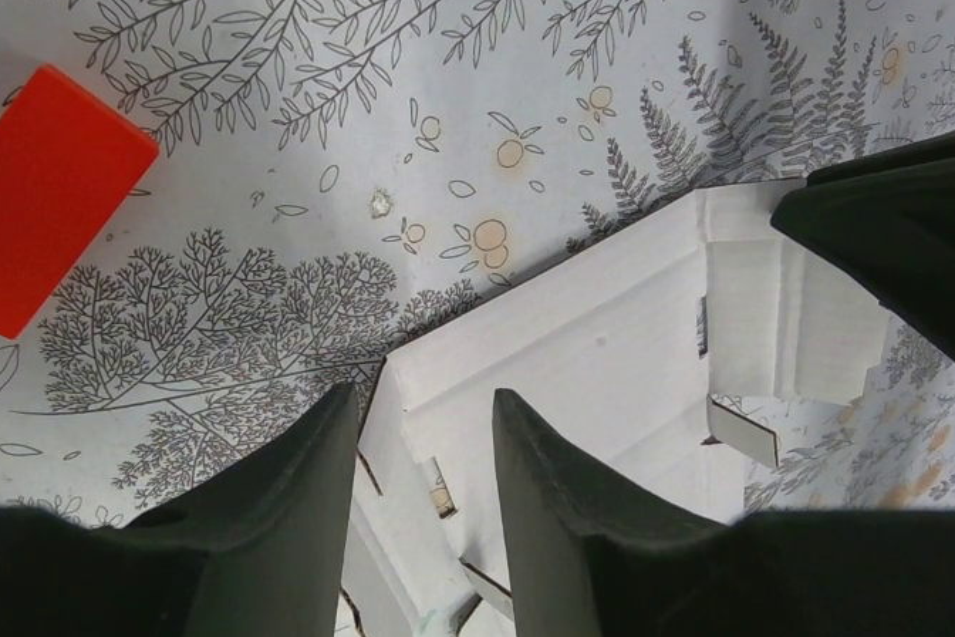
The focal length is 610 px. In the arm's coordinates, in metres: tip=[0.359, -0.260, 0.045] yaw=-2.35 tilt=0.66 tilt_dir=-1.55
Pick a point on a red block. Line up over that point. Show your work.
Red block: pixel (33, 195)
Where the gripper would land: (370, 338)
Offset right in the picture ≈ -0.073 m
Offset up in the picture ≈ 0.051 m
Picture right, in the arm's axes = (cos(yaw), sin(yaw)) = (cos(-2.35), sin(-2.35)) = (-0.703, -0.711)
Picture up, in the arm's axes = (-sin(yaw), cos(yaw)) = (0.711, -0.703)
Move = offset right × picture right + offset up × picture up = -0.073 × (-0.703, -0.711) + 0.051 × (0.711, -0.703) = (0.088, 0.016) m
Goal = tip + move = (0.359, -0.260) + (0.088, 0.016) = (0.447, -0.244) m
Distance to move = √(0.088² + 0.016²) = 0.089 m
Lined up before moving (within 0.02 m)? 0.089 ≥ 0.02, so no
